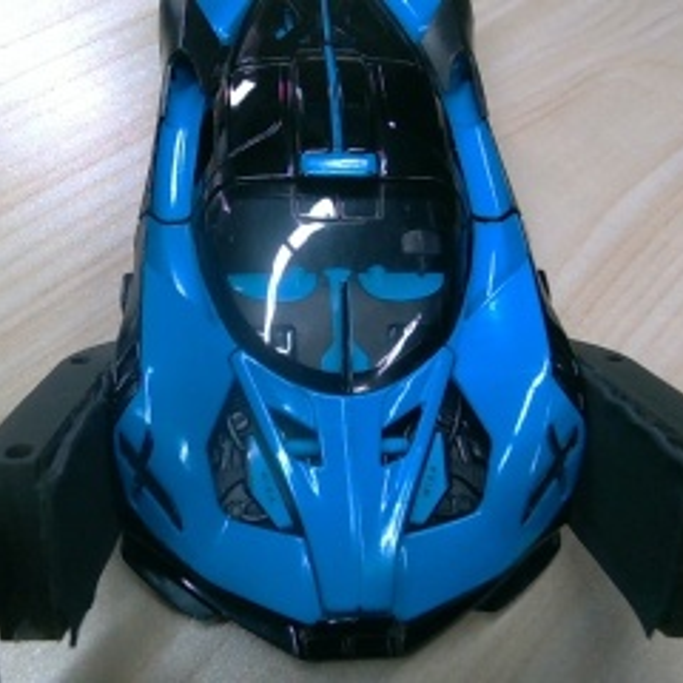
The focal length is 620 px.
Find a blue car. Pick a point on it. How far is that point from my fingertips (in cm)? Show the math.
Where the fingertips would meet: at (332, 383), depth ≈ 11.4 cm
Blue car: at (348, 436), depth ≈ 7.6 cm
Ahead = object depth − fingertip depth = 7.6 − 11.4 = -3.8 cm
Right of the fingertips ≈ -0.1 cm
Down from the fingertips ≈ 0.4 cm
Distance = √(ahead² + right² + down²) = √((-3.8)² + (-0.1)² + 0.4²) = 3.8 cm
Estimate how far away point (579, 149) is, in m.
0.145
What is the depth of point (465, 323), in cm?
8.3
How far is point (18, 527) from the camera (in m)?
0.063
